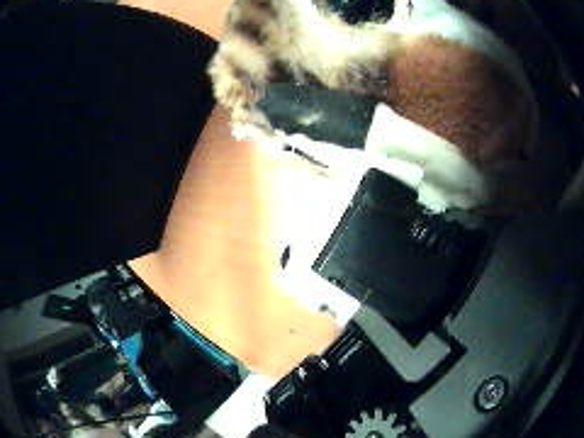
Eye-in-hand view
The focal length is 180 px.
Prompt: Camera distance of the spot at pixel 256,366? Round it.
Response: Approximately 7 inches.

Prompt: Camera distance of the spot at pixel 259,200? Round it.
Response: Approximately 5 inches.

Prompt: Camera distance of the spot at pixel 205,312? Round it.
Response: Approximately 8 inches.

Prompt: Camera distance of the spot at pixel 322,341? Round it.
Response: Approximately 5 inches.

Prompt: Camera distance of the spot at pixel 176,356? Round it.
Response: Approximately 16 inches.

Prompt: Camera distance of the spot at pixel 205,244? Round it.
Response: Approximately 7 inches.

